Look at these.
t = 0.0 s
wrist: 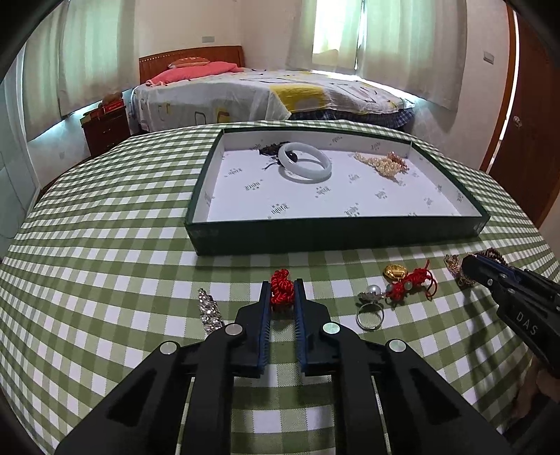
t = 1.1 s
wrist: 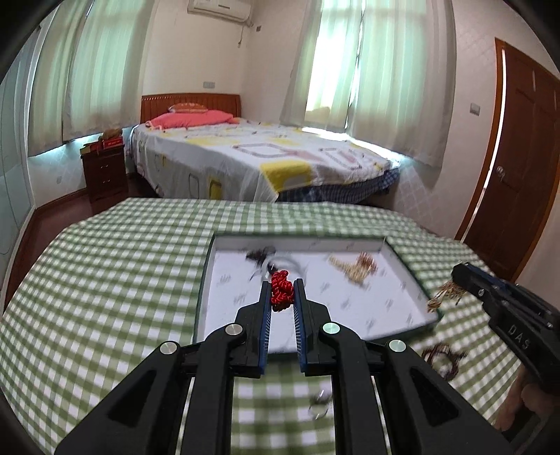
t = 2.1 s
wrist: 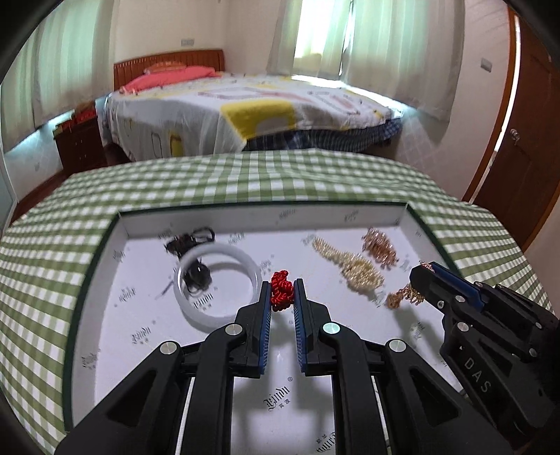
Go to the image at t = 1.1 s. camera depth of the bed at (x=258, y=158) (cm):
68.8
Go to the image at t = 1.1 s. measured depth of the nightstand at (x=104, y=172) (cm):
140.8
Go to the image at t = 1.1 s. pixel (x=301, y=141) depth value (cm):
124.9
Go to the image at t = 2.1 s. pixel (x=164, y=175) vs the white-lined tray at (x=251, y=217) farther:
pixel (x=164, y=175)
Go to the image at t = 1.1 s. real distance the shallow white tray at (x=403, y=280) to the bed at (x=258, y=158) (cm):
57.1
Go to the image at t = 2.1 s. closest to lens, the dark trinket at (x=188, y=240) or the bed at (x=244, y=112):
dark trinket
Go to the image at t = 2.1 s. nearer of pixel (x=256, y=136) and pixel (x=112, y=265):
pixel (x=112, y=265)
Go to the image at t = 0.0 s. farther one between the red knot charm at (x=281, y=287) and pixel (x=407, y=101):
pixel (x=407, y=101)
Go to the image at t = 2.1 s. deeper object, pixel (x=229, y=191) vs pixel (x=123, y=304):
pixel (x=229, y=191)
